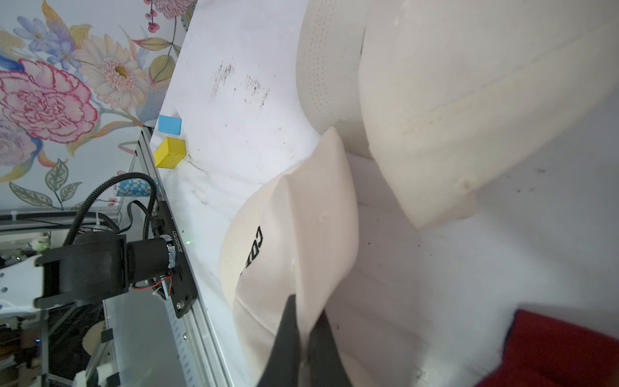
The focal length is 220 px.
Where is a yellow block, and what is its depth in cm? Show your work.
Location: (171, 152)
Edges: (159, 167), (181, 139)
Size in pixels = √((181 − 159)² + (167 − 139)²) = 36 px
Physical size ≈ 6.4 cm
Distance = focal length × physical size ÷ size in pixels = 220 × 6.4 ÷ 36 = 39.1 cm
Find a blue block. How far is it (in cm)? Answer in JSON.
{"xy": [168, 123], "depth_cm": 40.0}
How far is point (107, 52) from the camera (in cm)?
41.3
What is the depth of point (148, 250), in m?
0.349
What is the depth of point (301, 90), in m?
0.211
